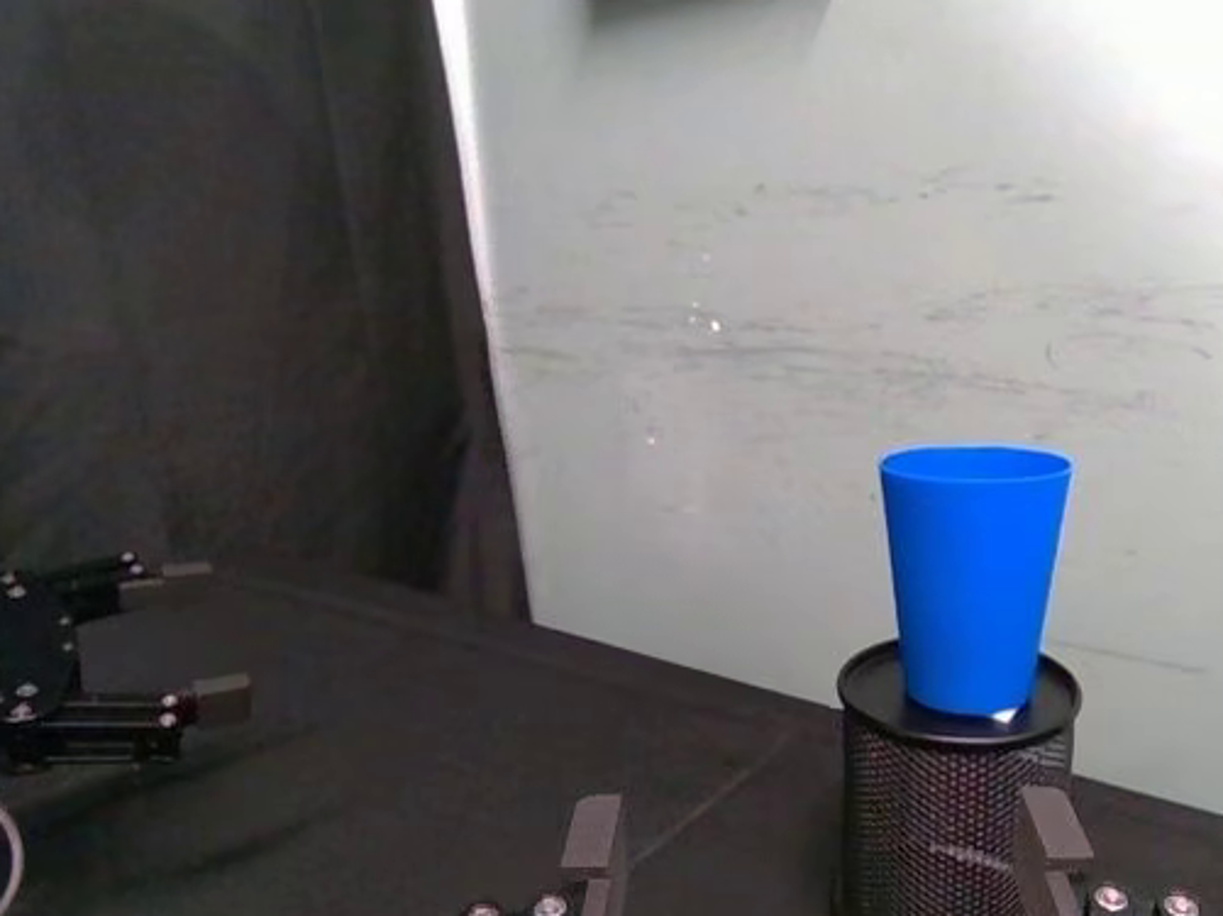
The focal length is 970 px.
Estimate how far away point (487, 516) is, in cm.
107.6
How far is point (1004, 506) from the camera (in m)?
0.296
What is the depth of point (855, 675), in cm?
35.6
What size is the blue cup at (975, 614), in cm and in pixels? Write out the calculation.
True size ≈ 9.6 cm
Opposite edges: (975, 445), (975, 714)
Size in the image = 714 - 445 = 269 px
